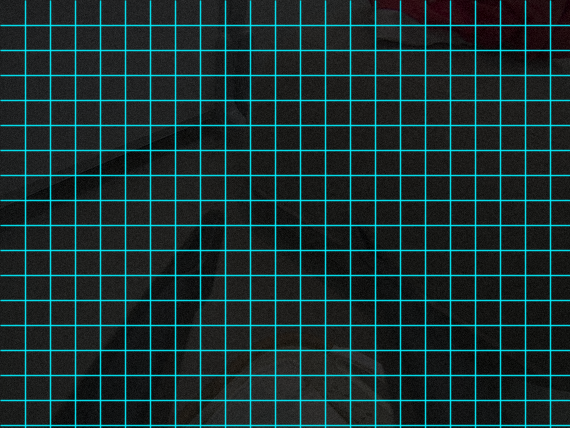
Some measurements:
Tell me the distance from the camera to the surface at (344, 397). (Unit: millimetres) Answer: Approx. 294 mm.
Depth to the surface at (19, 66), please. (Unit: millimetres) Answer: Approx. 328 mm.
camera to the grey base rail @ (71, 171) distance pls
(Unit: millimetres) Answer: Approx. 463 mm.
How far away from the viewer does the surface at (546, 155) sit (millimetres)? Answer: Approx. 248 mm.
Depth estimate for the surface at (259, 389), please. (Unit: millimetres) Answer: Approx. 268 mm.
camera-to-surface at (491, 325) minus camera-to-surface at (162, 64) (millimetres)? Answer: Approx. -161 mm.
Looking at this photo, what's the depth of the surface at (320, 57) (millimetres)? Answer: Approx. 317 mm.
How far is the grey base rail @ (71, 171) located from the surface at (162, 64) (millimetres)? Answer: Approx. 242 mm.
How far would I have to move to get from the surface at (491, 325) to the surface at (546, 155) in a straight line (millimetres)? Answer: Approx. 194 mm.
